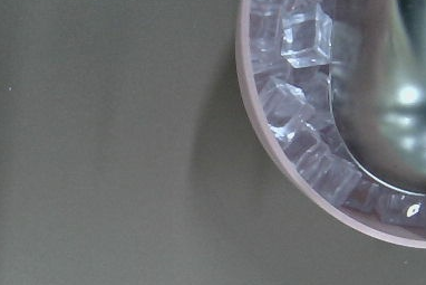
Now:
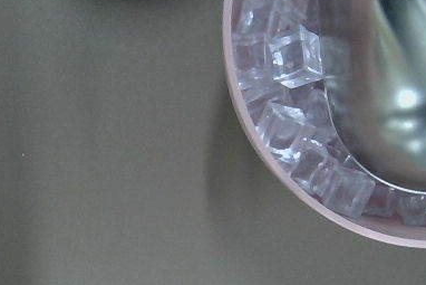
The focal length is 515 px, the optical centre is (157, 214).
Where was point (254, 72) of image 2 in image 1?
[263, 43]
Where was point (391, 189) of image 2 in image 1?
[375, 184]
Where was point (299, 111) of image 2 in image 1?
[300, 91]
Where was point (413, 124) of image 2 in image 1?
[410, 121]
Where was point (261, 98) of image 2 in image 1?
[264, 73]
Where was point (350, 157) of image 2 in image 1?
[343, 145]
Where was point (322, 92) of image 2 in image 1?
[326, 76]
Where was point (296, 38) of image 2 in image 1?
[310, 17]
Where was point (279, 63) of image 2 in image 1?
[288, 40]
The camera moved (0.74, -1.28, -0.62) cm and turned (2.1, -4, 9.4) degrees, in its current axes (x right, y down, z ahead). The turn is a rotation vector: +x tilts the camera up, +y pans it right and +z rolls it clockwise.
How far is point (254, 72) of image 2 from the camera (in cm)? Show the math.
Match in image 1: (263, 43)
Lens distortion: small
Corrected for the turn = (263, 43) rotated by (-2.1, 4, -9.4) degrees = (271, 43)
Parallax in y = 43 - 72 = -29 px
Pixels from centre = 43 - 214 = -171 px
Depth = (focal length × move down - pixels from centre × move ahead) / parallax = (515 × (-1.28) - (-171) × (-0.62)) / (-29) = (-659.2 - 106.02) / (-29) = -765.22 / (-29) = 26.4 cm
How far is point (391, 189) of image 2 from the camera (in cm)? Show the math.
Match in image 1: (375, 184)
Lens distortion: small
Corrected for the turn = (375, 184) rotated by (-2.1, 4, -9.4) degrees = (411, 163)
Parallax in y = 163 - 189 = -26 px
Pixels from centre = 163 - 214 = -51 px
Depth = (focal length × move down - pixels from centre × move ahead) / parallax = (515 × (-1.28) - (-51) × (-0.62)) / (-26) = (-659.2 - 31.62) / (-26) = -690.82 / (-26) = 26.6 cm
